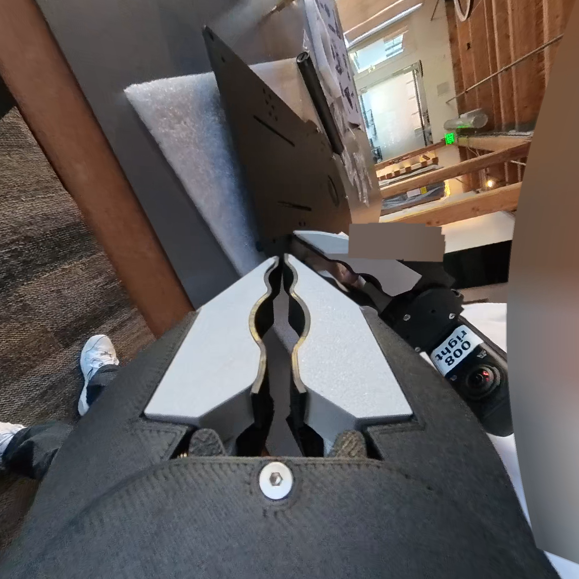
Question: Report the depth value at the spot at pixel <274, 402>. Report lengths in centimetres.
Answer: The camera is 15.8 cm from the spot at pixel <274, 402>.

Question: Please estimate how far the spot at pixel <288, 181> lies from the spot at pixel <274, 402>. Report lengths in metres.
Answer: 0.150 m or so.

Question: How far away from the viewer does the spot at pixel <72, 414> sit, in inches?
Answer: It's roughly 37.7 in from the lens.

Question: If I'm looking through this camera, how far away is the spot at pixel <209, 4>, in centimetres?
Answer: That's 17.5 cm.

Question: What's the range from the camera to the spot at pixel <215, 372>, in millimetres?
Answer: About 75 mm.

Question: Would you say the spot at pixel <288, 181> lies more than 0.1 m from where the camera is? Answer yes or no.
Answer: Yes.

